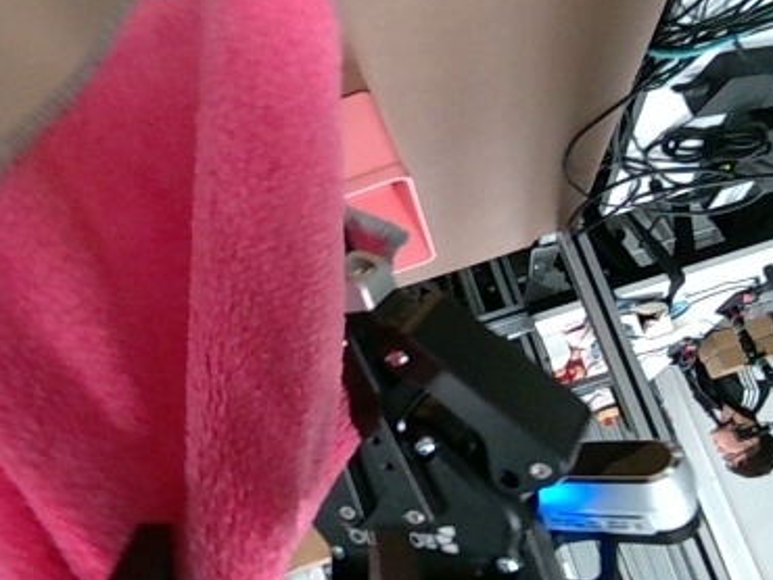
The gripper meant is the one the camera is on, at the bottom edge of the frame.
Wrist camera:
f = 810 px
<question>What horizontal-and-vertical displacement aligns the gripper with the cloth at (x=88, y=345)?</question>
<answer>Left by 3.9 centimetres / up by 4.5 centimetres</answer>
<question>Along the approach direction, how far must the gripper still advance to reach the cloth at (x=88, y=345)?</question>
<answer>Roughly 0.8 centimetres</answer>
